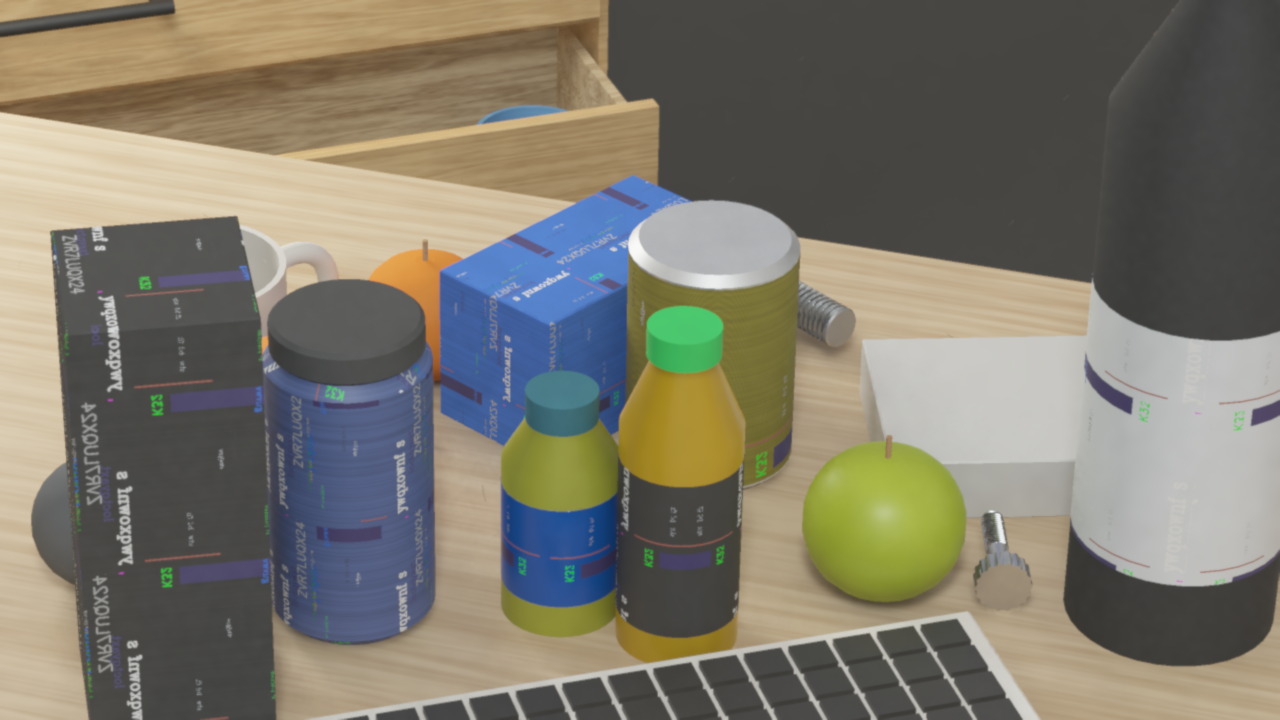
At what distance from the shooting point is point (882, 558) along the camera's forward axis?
5.101 ft

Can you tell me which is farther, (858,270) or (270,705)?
(858,270)

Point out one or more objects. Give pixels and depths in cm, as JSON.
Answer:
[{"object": "bolt", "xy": [1000, 568], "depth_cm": 157.5}, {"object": "box", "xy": [166, 469], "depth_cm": 142.3}]

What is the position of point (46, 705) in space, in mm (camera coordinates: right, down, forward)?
(-237, 138, 1518)

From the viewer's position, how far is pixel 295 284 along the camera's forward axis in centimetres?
181.0

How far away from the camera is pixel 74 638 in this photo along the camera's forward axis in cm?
155.7

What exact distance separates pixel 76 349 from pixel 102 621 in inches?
4.78

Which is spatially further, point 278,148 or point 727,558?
point 278,148

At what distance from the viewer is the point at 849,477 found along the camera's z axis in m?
1.564

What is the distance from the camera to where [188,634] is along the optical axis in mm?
1462

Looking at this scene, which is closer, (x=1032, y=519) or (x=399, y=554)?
(x=399, y=554)

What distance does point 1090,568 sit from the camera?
61.24 inches

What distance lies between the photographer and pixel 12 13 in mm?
2631

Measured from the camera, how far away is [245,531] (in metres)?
1.444

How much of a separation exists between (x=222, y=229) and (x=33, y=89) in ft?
4.097

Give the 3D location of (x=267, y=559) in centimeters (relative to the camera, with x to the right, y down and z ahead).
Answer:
(-14.2, 7.6, 145.2)

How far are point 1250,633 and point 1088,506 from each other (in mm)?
87

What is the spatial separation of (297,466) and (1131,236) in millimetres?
341
